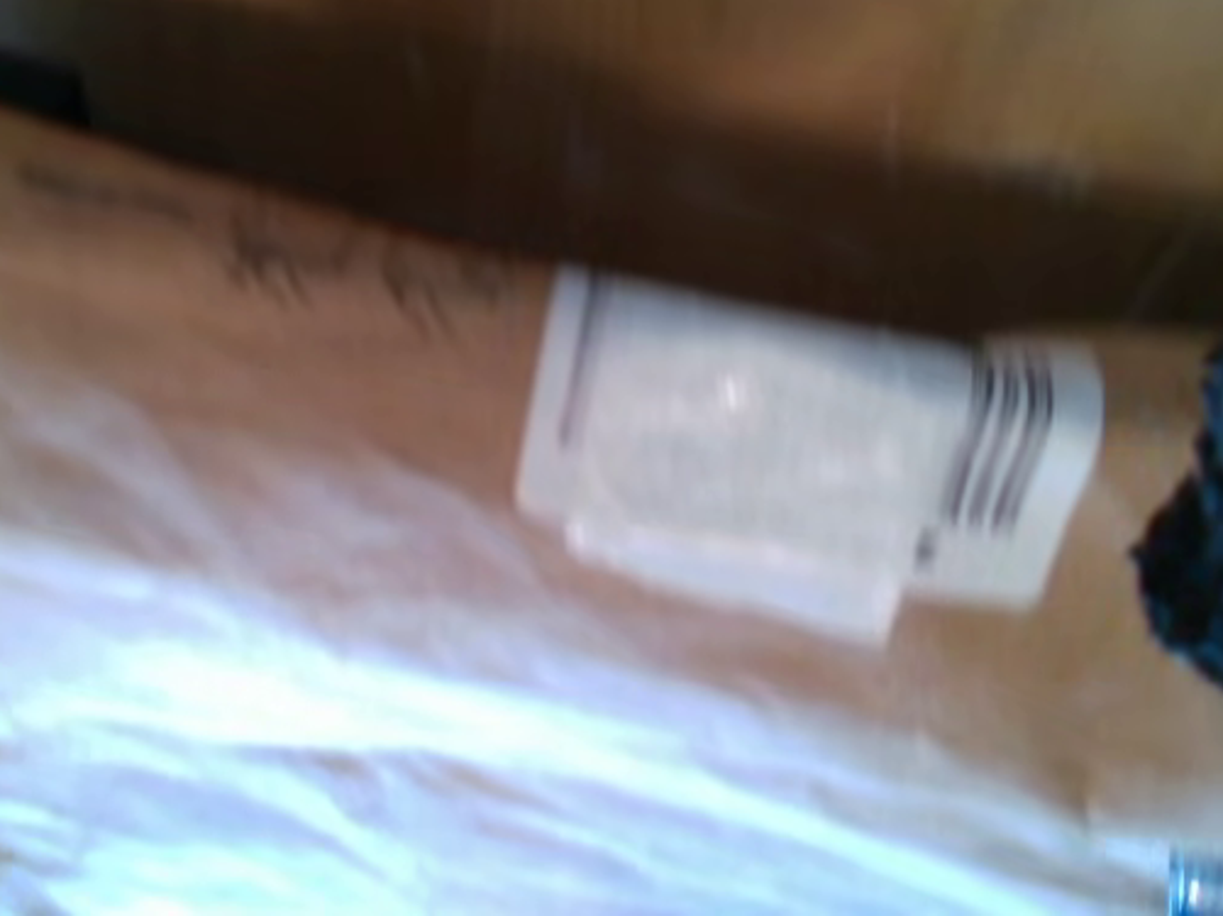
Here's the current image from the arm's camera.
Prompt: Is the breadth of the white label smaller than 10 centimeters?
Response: Yes.

